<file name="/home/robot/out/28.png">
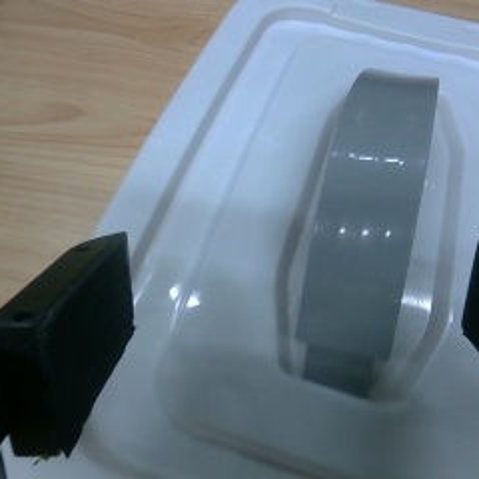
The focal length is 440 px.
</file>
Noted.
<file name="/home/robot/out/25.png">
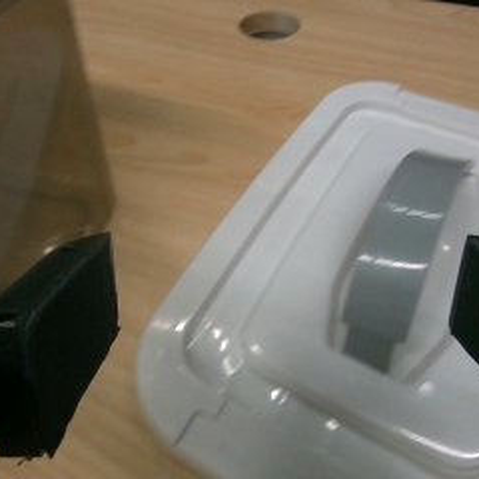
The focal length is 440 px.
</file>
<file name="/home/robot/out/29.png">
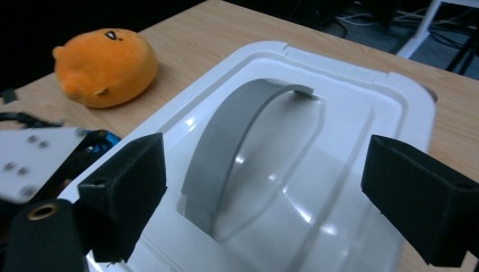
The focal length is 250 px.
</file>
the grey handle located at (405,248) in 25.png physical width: 2.6 centimetres
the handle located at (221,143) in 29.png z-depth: 12.5 centimetres
